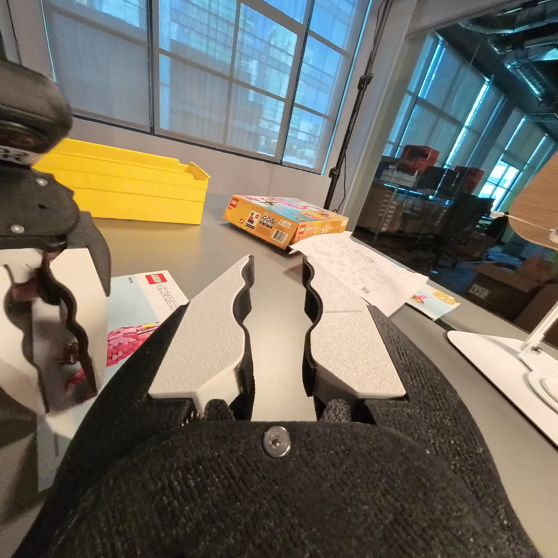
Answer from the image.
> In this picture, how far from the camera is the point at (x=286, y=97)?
approximately 2.87 metres
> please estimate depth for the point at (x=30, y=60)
approximately 1.84 metres
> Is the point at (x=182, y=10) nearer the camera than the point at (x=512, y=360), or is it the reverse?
the point at (x=512, y=360)
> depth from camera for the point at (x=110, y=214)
approximately 0.43 metres
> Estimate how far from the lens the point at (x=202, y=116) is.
approximately 2.57 metres
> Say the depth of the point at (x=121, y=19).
approximately 1.98 metres
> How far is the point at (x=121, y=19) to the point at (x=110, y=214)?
approximately 2.79 metres
